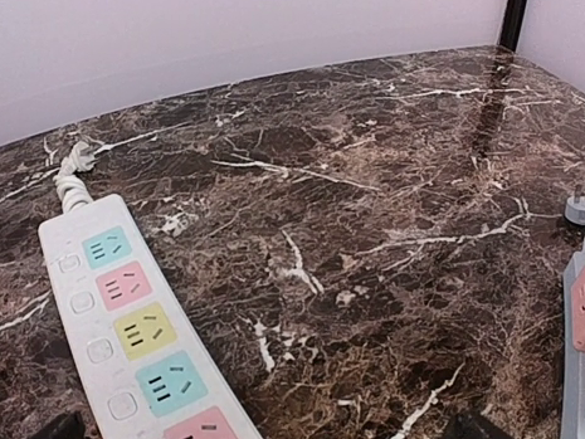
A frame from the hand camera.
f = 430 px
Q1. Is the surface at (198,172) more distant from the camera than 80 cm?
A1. no

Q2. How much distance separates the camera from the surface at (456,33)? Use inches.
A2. 29

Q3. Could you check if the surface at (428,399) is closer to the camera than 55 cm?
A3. yes

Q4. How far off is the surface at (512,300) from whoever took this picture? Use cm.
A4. 31

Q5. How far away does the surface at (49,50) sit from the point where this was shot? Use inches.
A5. 18

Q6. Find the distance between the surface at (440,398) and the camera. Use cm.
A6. 25

